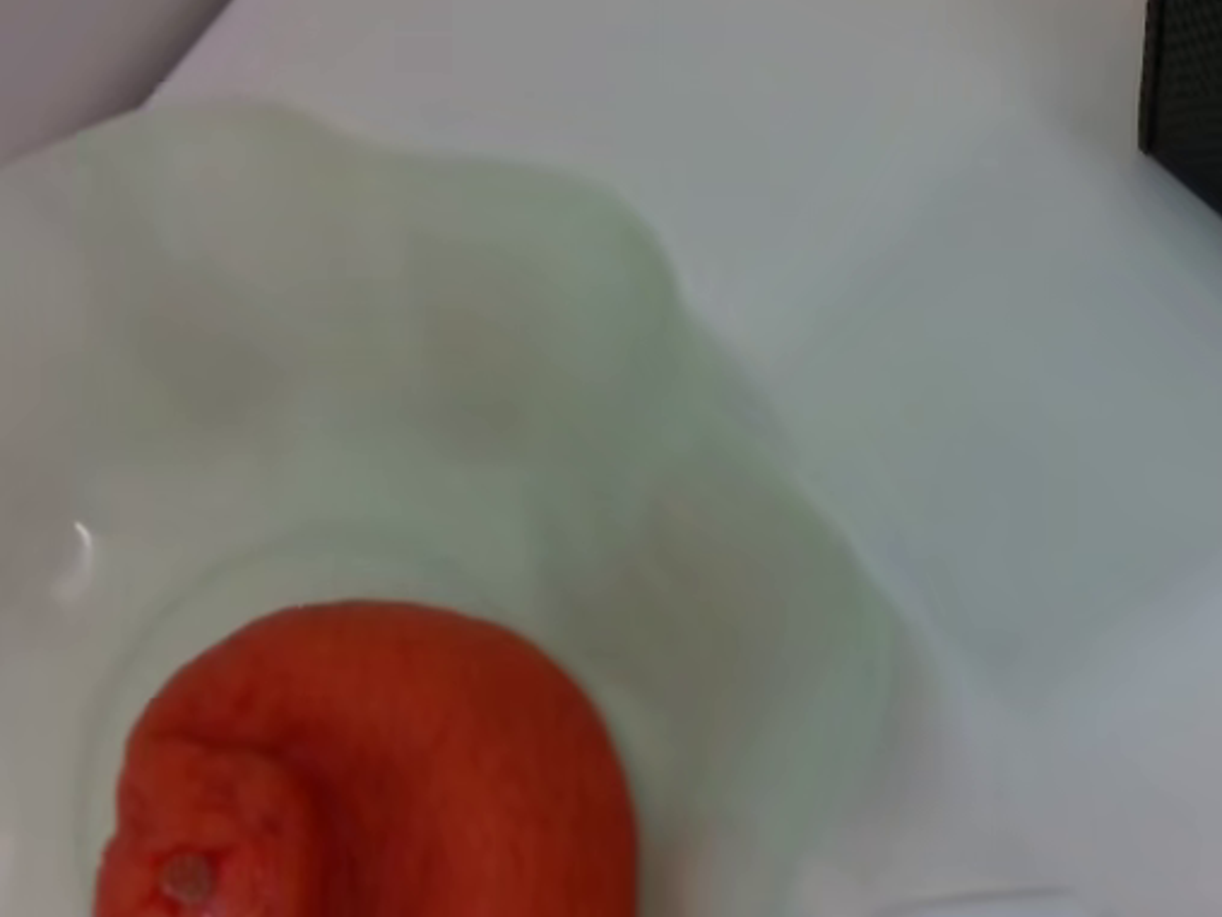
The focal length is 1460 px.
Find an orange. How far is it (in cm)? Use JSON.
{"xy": [352, 788], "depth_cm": 21.3}
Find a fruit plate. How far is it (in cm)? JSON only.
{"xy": [470, 330], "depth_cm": 24.8}
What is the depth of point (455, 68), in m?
0.30
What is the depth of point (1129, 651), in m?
0.24
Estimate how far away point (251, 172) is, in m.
0.24
